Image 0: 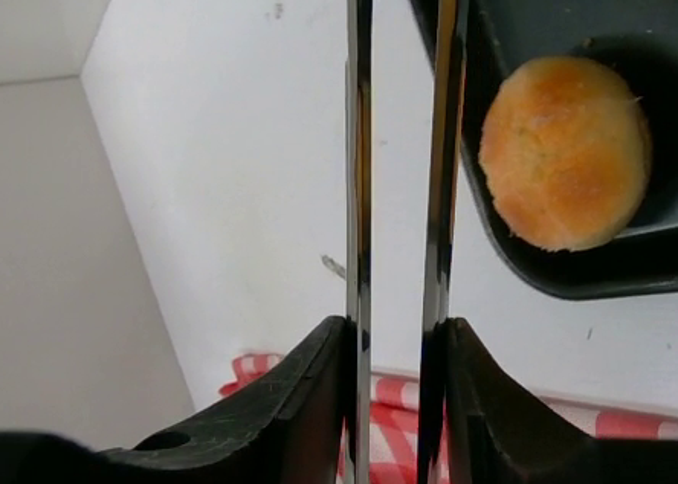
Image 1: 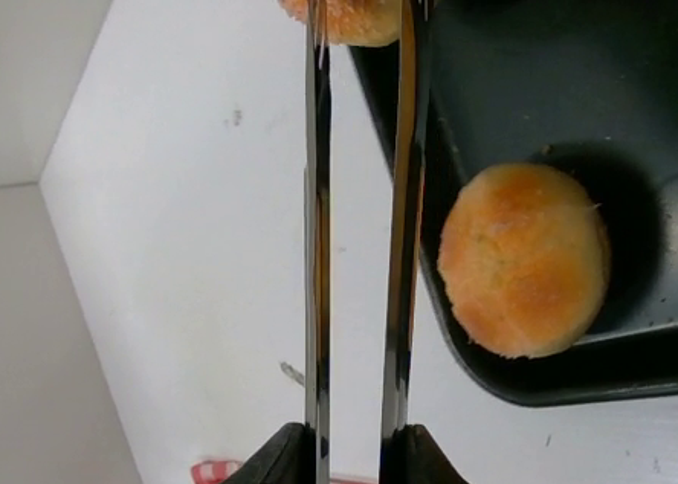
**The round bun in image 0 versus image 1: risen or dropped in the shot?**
Risen

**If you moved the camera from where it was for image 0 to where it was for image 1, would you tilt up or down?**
Up

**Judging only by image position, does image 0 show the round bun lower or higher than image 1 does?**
Higher

